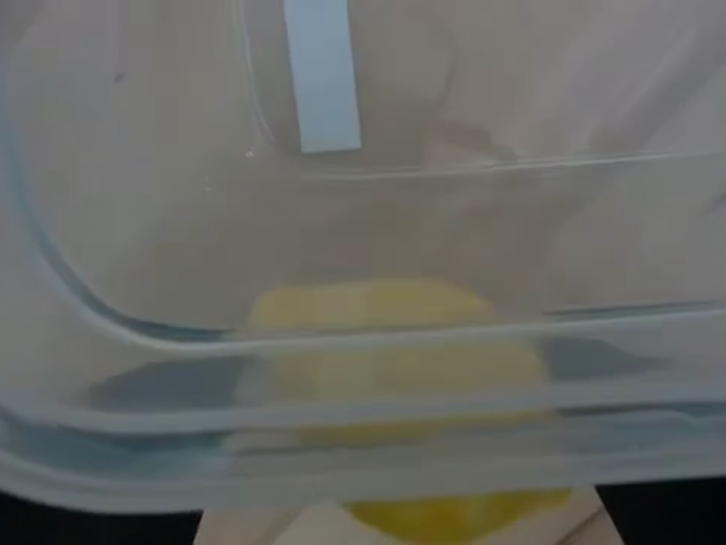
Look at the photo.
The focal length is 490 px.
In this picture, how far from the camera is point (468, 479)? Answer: Looks like 0.12 metres.
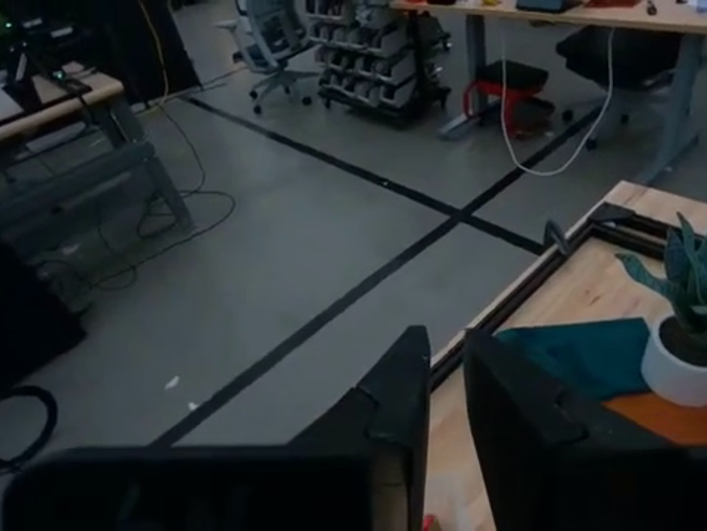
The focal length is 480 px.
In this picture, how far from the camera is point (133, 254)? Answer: Looks like 2.84 metres.
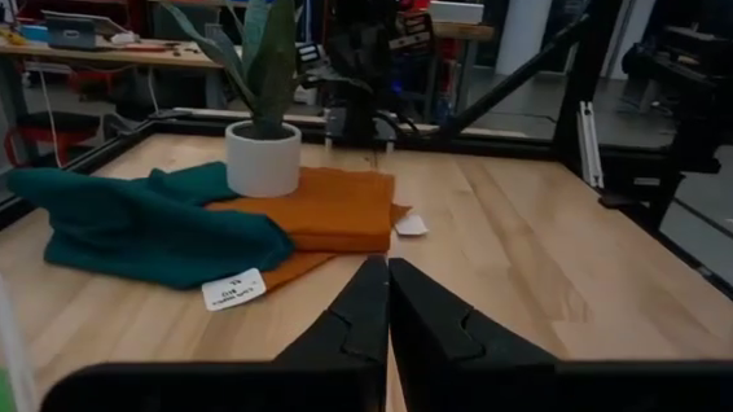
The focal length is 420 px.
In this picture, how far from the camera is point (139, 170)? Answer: Looks like 0.59 metres.
